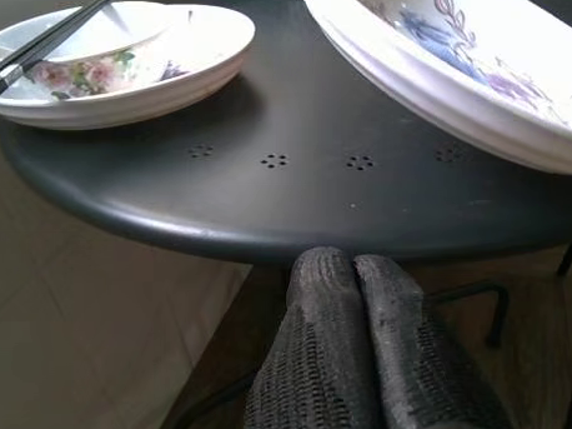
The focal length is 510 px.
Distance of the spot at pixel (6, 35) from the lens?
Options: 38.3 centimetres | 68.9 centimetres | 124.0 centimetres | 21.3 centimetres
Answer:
38.3 centimetres
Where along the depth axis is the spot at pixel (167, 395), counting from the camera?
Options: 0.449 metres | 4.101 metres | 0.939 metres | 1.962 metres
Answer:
0.939 metres
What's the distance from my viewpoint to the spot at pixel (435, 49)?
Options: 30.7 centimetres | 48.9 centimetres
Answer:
30.7 centimetres
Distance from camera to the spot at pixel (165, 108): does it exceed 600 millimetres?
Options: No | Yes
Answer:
No
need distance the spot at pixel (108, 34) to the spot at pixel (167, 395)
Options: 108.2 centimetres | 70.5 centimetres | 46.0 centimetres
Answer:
70.5 centimetres
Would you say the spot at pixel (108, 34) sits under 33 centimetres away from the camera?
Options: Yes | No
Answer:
No
